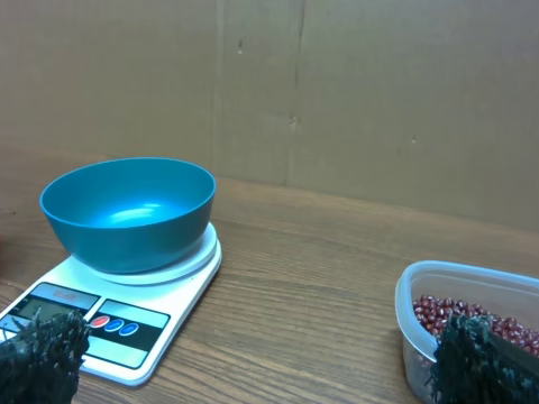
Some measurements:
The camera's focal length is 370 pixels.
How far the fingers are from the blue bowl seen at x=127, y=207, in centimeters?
38.9 cm
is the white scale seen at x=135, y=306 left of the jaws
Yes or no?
yes
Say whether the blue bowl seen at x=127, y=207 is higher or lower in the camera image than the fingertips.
higher
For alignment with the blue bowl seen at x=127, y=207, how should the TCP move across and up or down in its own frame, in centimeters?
left 17.1 cm, then down 12.1 cm
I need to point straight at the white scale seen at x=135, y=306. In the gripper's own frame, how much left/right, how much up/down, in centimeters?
left 12.0 cm, then down 15.4 cm
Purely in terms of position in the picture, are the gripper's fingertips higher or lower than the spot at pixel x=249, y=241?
lower
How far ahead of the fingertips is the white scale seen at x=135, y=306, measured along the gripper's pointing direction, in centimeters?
18.8 cm
